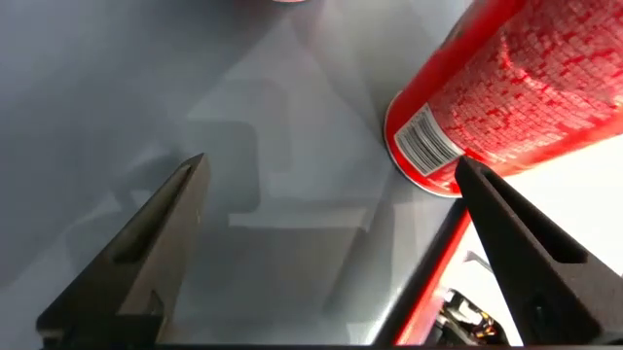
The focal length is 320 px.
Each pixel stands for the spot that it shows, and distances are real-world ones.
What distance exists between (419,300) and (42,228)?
6.60 inches

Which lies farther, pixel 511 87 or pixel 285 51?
pixel 285 51

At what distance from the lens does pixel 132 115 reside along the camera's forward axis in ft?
0.504

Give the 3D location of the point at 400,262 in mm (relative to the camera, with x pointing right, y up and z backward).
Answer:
(41, -37, -149)

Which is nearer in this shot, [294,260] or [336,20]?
[294,260]

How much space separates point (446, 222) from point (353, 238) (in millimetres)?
49

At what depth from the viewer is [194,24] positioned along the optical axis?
17.2cm

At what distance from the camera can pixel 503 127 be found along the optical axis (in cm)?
10.1

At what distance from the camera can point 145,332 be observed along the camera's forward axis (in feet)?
0.202

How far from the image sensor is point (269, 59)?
17.2 cm

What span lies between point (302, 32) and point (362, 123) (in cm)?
6.4

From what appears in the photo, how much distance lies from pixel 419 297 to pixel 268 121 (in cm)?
11.1

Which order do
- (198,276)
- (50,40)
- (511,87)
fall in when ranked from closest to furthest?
(511,87) → (198,276) → (50,40)

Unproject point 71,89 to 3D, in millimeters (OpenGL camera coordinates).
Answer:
(-117, 45, -153)

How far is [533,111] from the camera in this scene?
0.090 meters

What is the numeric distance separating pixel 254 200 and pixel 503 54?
0.360ft

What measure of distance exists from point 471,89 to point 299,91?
0.295 feet

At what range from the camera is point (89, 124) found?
0.491ft

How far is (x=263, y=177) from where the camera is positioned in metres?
0.153

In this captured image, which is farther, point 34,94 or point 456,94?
point 34,94

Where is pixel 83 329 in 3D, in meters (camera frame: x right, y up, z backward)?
(-0.045, -0.029, -0.062)

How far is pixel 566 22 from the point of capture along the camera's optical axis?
7.2cm

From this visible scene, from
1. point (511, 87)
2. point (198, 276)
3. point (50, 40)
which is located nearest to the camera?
point (511, 87)
